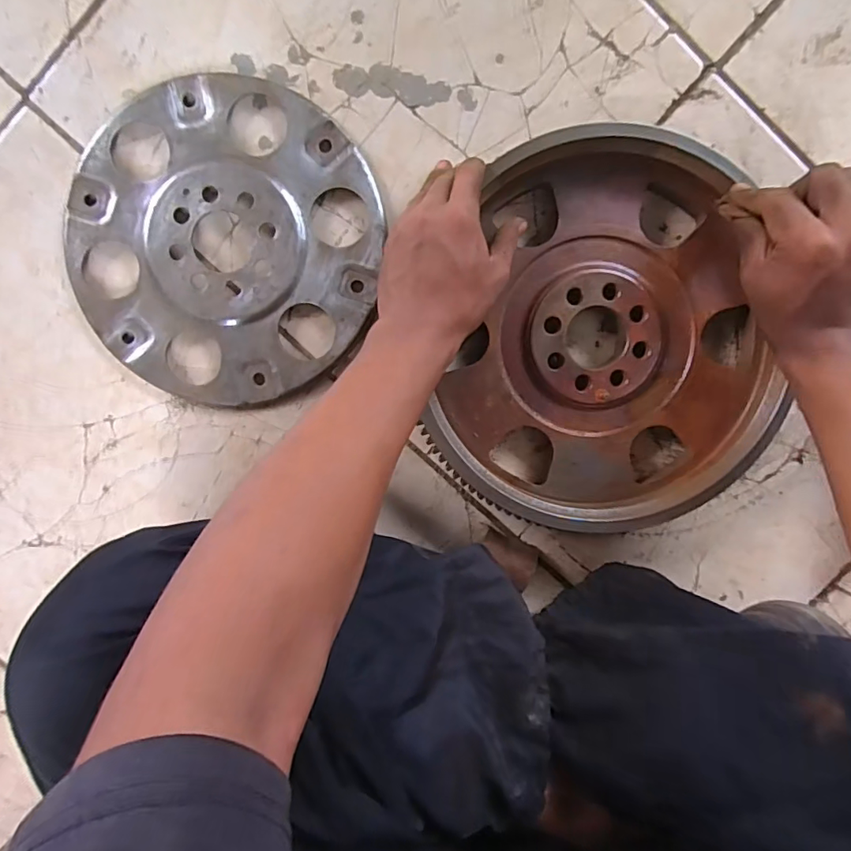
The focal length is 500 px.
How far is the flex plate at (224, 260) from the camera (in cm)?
41.8
